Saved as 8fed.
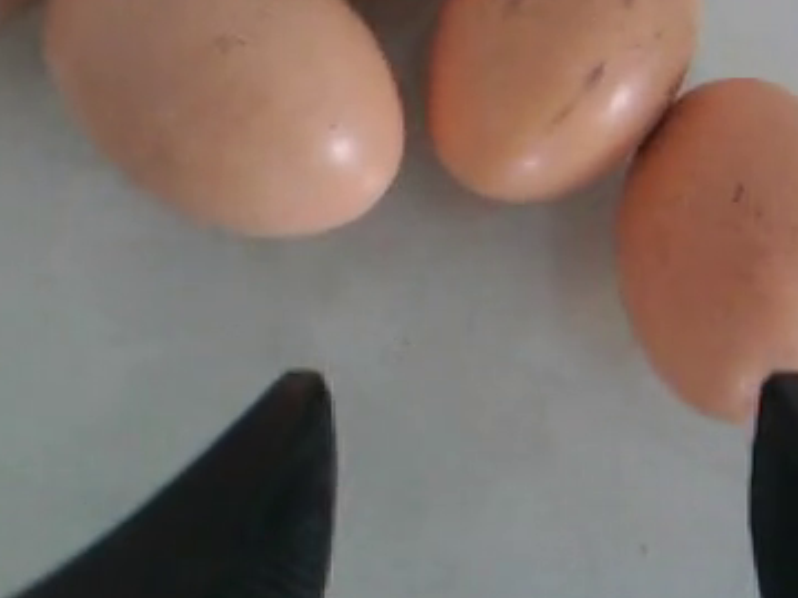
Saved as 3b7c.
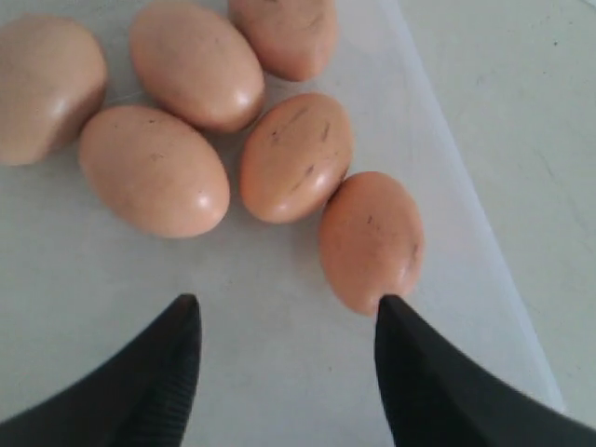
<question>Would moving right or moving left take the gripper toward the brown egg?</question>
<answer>left</answer>
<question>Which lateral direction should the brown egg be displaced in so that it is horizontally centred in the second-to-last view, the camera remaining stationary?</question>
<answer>right</answer>
